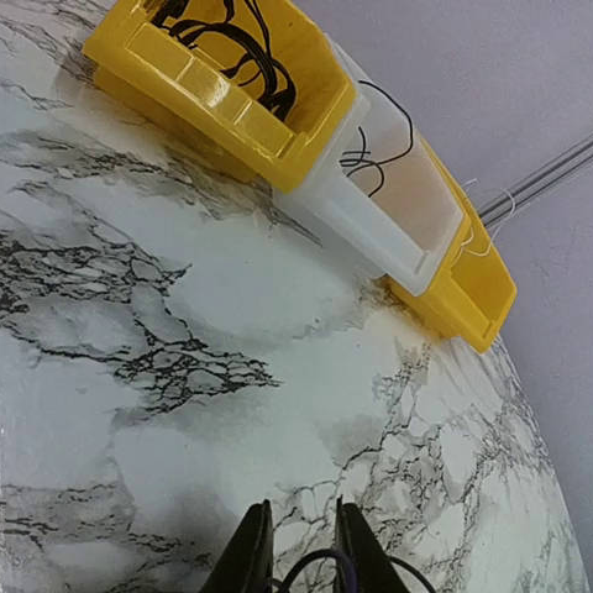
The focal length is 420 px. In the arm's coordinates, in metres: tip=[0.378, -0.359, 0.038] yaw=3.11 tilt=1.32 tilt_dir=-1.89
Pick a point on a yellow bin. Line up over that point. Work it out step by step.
Yellow bin: at (173, 83)
Spot straight below the gripper: (225, 536)
Offset right in the picture ~ -0.079 m
Offset up in the picture ~ 0.149 m
Picture right, in the arm's axes = (cos(yaw), sin(yaw)) = (cos(3.11), sin(3.11)) = (-1.000, 0.032)
Picture up, in the arm's axes = (-sin(yaw), cos(yaw)) = (-0.032, -1.000)
Move = offset right * picture right + offset up * picture up = -0.079 * (-1.000, 0.032) + 0.149 * (-0.032, -1.000) = (0.074, -0.152) m
Goal = tip + move = (0.378, -0.359) + (0.074, -0.152) = (0.452, -0.511) m
Distance to move = sqrt(0.074**2 + (-0.152)**2) = 0.169 m
Already lined up (within 0.02 m)? 0.169 >= 0.02, so no
